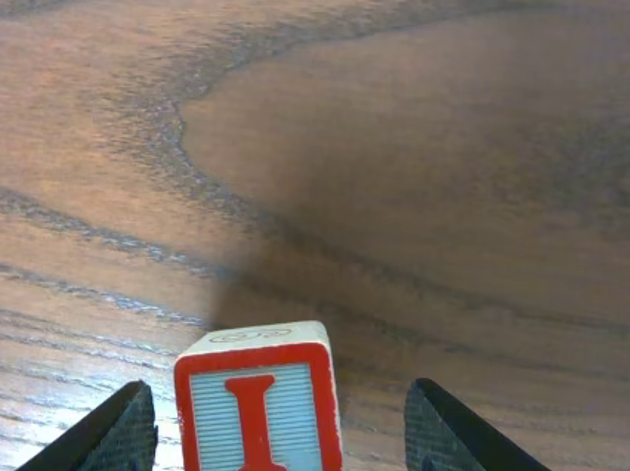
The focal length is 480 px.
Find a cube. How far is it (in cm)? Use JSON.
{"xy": [255, 378], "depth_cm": 8.2}
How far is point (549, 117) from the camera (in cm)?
11.6
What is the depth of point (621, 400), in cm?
11.3
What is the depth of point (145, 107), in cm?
12.3
